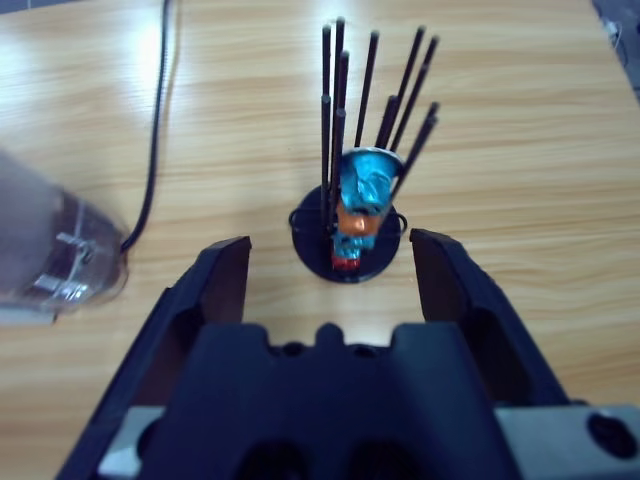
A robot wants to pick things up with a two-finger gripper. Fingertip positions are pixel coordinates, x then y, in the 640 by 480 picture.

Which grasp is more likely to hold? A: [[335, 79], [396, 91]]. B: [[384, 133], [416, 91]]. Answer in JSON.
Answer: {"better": "A", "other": "misses"}

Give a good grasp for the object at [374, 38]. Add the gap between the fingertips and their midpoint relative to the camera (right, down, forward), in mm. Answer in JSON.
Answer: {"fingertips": [[346, 82], [385, 87]], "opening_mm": 27, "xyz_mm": [25, -113, 198]}

